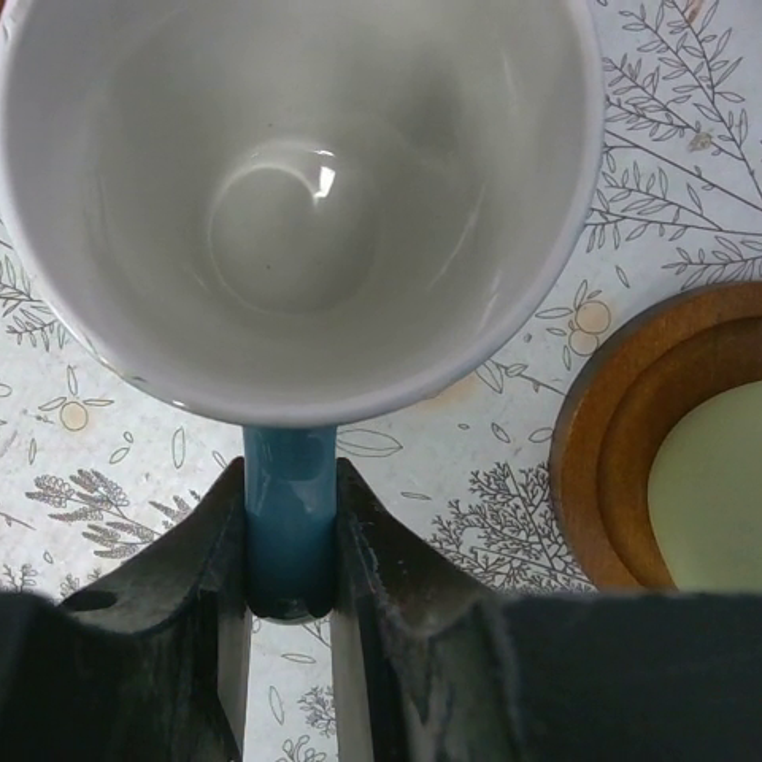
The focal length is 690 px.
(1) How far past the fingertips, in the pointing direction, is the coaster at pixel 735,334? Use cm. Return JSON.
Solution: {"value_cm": 5.2}
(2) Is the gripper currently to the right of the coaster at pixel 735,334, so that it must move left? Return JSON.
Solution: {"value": false}
